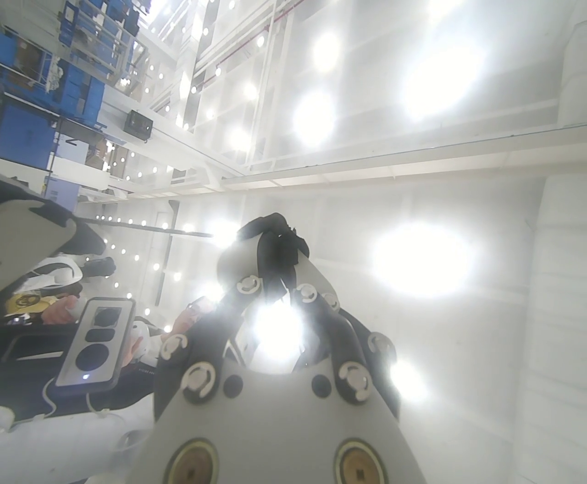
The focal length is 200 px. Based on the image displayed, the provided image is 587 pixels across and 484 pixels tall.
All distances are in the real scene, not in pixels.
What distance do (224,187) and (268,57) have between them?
5347 mm

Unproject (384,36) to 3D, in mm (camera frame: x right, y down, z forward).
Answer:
(2807, -5620, 5640)

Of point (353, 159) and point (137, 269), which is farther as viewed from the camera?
point (137, 269)

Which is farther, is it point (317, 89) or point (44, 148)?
point (317, 89)

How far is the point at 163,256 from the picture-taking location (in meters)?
10.66

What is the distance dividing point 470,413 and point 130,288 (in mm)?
13626

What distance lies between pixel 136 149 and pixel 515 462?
38.280ft

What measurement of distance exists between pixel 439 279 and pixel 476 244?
1040mm

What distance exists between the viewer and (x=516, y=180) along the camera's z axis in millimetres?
4105

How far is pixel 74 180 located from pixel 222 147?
20.928ft

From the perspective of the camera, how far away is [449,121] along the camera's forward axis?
4584mm

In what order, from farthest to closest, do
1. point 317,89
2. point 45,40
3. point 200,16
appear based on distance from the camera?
point 200,16 → point 317,89 → point 45,40

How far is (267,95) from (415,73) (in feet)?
17.13

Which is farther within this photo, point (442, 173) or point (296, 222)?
point (296, 222)

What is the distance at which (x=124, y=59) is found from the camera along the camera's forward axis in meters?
4.38

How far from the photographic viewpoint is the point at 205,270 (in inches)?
338.34

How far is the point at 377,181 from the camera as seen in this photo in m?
5.60

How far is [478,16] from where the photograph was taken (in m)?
4.45

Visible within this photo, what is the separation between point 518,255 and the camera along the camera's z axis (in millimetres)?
4027

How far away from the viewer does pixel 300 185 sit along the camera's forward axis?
23.222 feet

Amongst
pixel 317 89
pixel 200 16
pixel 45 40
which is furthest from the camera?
pixel 200 16

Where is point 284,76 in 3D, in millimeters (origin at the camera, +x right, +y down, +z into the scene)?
(81, -6149, 7653)

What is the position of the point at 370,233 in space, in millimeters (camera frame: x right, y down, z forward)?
(2437, -204, 5625)
